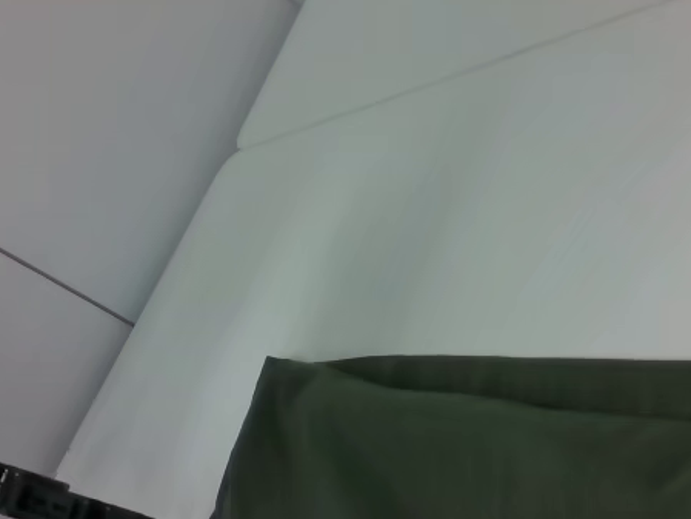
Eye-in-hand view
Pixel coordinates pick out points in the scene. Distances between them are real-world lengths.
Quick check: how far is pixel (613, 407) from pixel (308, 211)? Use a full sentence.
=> The Euclidean distance from pixel (613, 407) to pixel (308, 211) measures 0.378 metres.
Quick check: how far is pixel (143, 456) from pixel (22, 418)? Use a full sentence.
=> The Euclidean distance from pixel (143, 456) to pixel (22, 418) measures 0.206 metres.
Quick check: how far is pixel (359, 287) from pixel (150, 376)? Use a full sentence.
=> The Euclidean distance from pixel (359, 287) to pixel (150, 376) measures 0.285 metres.
